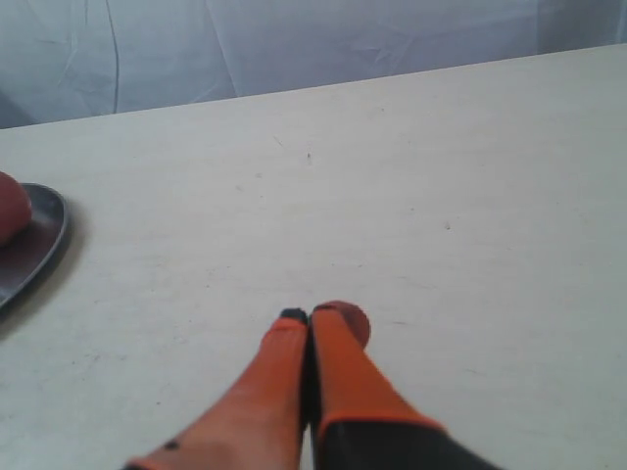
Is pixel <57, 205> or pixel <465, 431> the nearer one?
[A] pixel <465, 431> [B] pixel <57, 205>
[A]

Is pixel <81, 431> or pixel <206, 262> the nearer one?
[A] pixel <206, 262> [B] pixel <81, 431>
[B]

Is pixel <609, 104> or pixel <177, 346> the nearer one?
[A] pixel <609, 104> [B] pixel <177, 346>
[B]

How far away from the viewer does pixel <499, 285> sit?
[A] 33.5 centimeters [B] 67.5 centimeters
[A]

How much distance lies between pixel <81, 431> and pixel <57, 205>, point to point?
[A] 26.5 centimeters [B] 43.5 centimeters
[A]

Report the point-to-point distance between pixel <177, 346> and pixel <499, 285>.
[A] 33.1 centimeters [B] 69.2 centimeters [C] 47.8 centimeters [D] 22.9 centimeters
[D]

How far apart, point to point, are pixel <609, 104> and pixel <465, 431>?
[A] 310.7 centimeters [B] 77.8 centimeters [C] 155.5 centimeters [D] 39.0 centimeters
[D]

